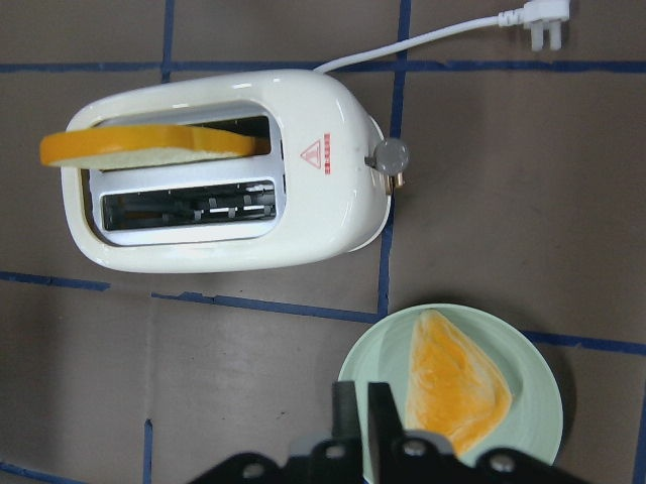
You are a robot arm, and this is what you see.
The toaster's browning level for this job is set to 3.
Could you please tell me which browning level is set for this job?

Level 3

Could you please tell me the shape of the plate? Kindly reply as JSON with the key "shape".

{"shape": "round"}

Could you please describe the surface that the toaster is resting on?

Brownish-grey surface with blue lines

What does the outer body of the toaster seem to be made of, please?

Glossy plastic

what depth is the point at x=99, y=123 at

325 millimeters

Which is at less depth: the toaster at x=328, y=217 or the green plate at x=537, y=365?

the toaster

